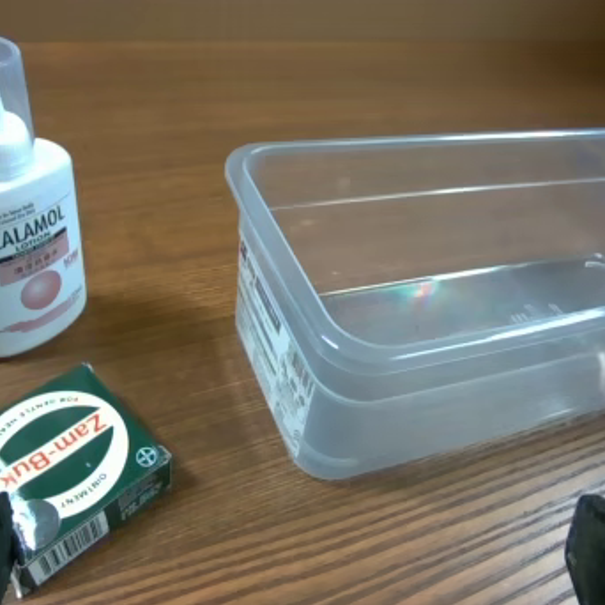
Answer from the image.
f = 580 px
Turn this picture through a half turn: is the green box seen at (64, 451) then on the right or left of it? Right.
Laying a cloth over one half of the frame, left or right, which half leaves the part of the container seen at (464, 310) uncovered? Left.
